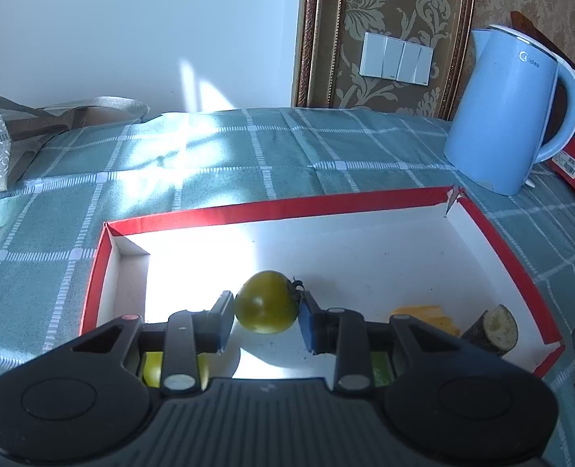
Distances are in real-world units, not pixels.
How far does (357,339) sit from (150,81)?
0.602m

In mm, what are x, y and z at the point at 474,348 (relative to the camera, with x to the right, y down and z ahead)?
(54, 33, 68)

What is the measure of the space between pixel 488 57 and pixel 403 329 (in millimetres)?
411

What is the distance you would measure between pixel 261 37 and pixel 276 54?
4.7 cm

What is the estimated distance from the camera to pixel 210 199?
0.272 m

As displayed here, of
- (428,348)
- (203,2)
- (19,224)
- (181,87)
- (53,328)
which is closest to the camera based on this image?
(428,348)

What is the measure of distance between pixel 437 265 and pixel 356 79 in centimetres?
43.1

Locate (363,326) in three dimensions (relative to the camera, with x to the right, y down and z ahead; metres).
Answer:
(0.024, 0.030, 0.090)

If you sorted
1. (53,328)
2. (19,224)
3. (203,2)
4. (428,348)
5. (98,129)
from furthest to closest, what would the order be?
1. (203,2)
2. (98,129)
3. (19,224)
4. (53,328)
5. (428,348)

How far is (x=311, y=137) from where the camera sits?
384 mm

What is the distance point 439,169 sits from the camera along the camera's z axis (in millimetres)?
368

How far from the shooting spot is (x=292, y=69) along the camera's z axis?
0.483m

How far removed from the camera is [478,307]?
0.669 feet

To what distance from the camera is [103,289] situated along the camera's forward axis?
0.163 metres

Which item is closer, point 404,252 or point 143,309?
point 143,309

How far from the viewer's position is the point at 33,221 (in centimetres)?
21.8

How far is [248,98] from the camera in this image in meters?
0.567

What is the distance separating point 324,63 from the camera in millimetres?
472

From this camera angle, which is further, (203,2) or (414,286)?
(203,2)

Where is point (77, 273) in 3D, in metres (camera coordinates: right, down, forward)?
(-0.163, 0.032, 0.189)

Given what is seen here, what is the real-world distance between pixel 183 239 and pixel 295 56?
408 mm

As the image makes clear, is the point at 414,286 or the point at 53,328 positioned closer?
the point at 53,328

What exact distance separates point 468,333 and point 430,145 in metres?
0.341
